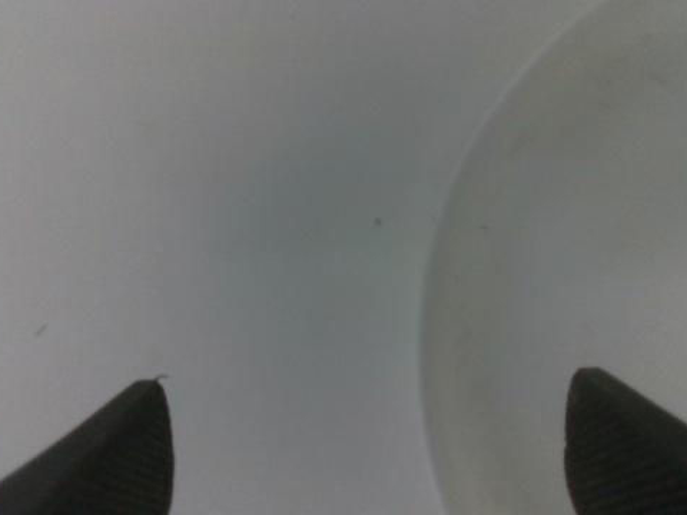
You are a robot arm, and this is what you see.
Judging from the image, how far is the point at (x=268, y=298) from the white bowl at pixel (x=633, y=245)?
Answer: about 3.7 in
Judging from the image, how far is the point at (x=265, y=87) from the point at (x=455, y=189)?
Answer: about 2.2 in
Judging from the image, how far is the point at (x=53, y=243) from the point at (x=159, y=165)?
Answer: about 1.4 in
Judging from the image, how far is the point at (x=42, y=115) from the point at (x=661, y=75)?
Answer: about 6.4 in
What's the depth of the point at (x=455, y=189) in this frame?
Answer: about 6.5 in
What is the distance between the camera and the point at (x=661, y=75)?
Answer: about 6.4 in
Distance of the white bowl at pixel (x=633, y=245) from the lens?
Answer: about 6.4 in
